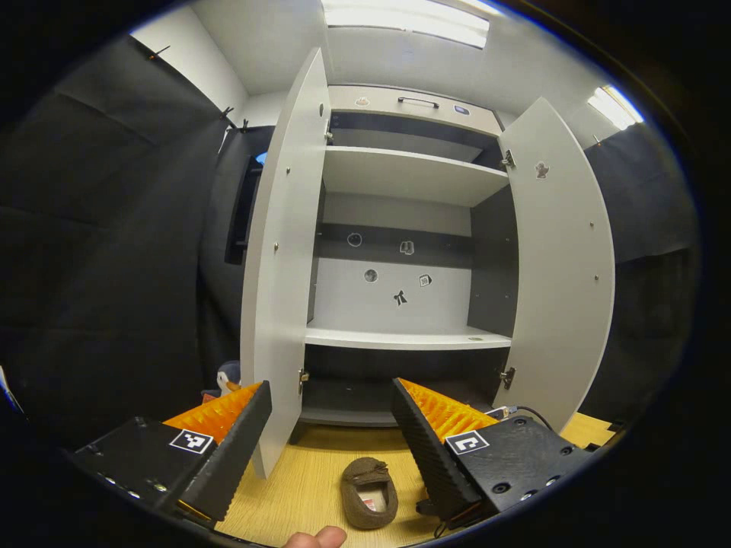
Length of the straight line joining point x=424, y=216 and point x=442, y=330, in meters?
0.402 m
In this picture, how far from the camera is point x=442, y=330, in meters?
0.677 m
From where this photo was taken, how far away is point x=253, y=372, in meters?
0.186 m
